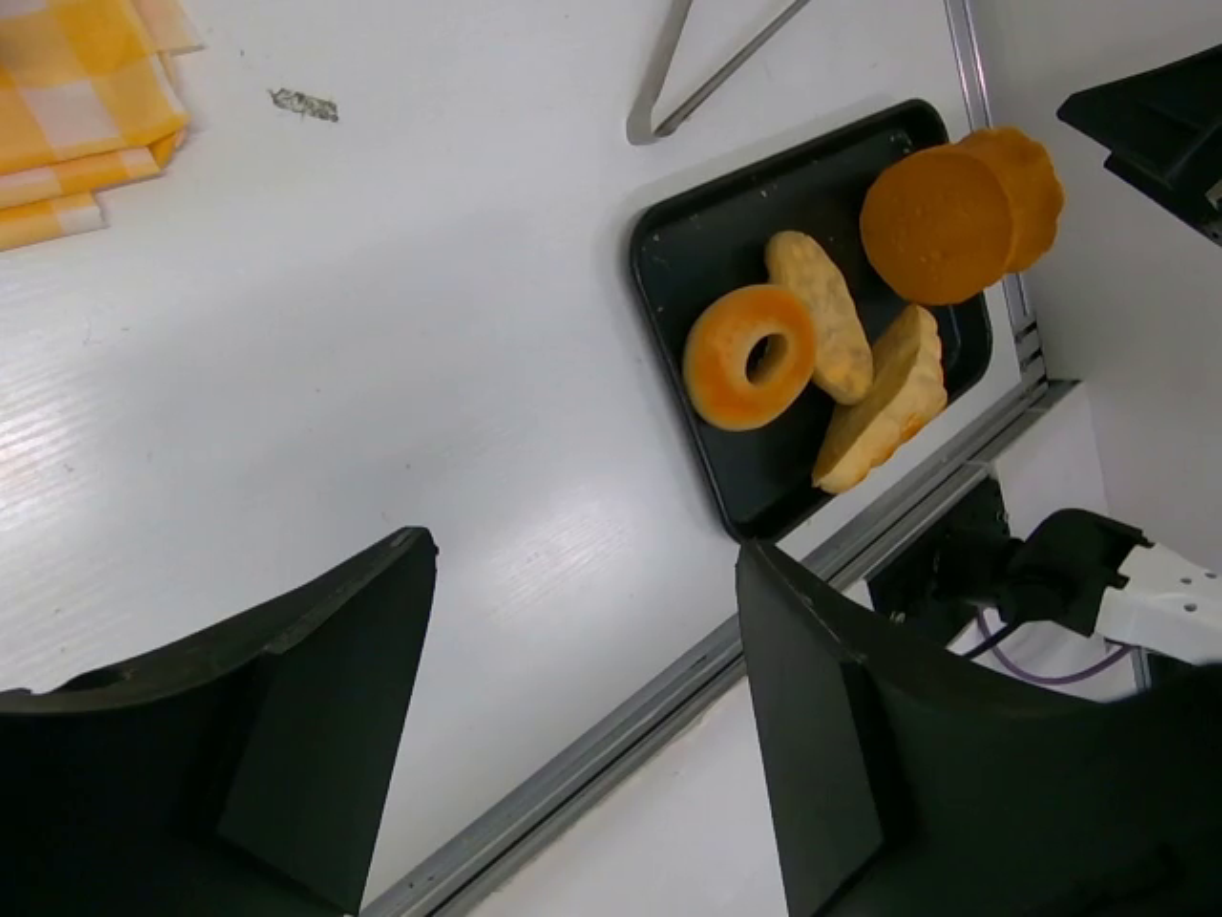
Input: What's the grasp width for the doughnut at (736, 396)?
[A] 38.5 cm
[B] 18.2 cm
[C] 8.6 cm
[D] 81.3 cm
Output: C
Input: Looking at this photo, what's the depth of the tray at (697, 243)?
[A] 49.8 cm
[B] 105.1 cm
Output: A
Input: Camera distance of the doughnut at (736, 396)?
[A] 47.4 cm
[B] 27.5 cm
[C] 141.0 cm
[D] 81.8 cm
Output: A
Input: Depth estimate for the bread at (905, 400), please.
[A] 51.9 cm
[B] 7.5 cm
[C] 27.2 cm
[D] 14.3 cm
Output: A
